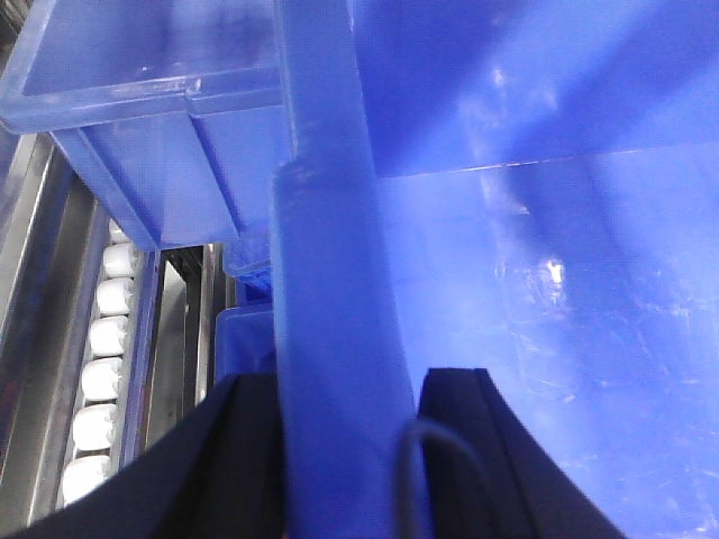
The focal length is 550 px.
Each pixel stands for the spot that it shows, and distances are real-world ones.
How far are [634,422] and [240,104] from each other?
0.874ft

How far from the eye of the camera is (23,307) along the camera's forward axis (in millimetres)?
480

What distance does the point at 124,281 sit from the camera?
1.507ft

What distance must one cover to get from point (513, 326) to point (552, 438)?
0.180 feet

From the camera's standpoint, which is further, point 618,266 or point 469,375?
point 618,266

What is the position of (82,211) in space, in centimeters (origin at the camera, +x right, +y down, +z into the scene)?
(-24.9, -3.1, 53.2)

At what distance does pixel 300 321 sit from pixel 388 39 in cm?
19.7

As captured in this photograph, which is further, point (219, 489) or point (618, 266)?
point (618, 266)

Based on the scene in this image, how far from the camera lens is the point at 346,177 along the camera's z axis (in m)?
0.127

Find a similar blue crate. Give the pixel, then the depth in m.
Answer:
[147, 147], 0.359 m

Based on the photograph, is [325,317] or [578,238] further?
[578,238]

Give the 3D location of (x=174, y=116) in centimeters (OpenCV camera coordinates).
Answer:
(-10.3, -7.8, 33.9)

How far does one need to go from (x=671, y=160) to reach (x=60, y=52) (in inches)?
15.60

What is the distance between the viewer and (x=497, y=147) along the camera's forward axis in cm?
30.0

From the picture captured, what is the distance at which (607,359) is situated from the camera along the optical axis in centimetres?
27.6

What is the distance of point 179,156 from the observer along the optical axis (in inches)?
14.53

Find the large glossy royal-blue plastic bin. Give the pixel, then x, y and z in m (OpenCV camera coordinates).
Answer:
(562, 337), at (0.109, 0.047, 0.280)

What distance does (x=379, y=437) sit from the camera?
0.092m

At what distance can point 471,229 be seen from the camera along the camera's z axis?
0.299 metres
